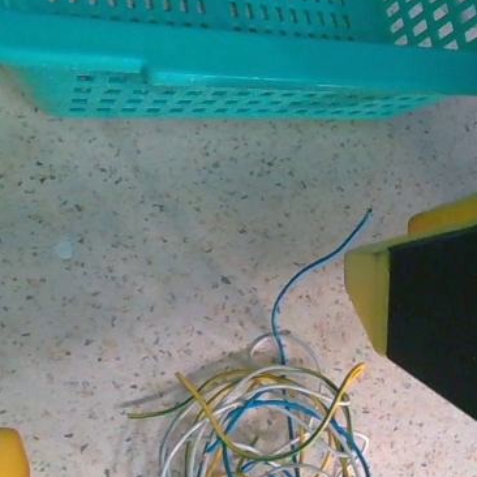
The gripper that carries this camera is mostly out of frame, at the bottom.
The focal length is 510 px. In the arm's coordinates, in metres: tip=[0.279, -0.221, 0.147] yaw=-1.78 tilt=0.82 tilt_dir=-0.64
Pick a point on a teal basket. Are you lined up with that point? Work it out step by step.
Teal basket: pixel (232, 48)
Spot straight below the gripper: (144, 427)
Offset right in the picture ≈ -0.001 m
Offset up in the picture ≈ 0.107 m
Picture right, in the arm's axes = (cos(yaw), sin(yaw)) = (cos(-1.78), sin(-1.78)) = (-0.208, -0.978)
Picture up, in the arm's axes = (-sin(yaw), cos(yaw)) = (0.978, -0.208)
Move = offset right × picture right + offset up × picture up = -0.001 × (-0.208, -0.978) + 0.107 × (0.978, -0.208) = (0.105, -0.021) m
Goal = tip + move = (0.279, -0.221) + (0.105, -0.021) = (0.384, -0.242) m
Length of the move = √(0.105² + (-0.021)²) = 0.107 m
Lined up (within 0.02 m)? 0.107 ≥ 0.02, so no
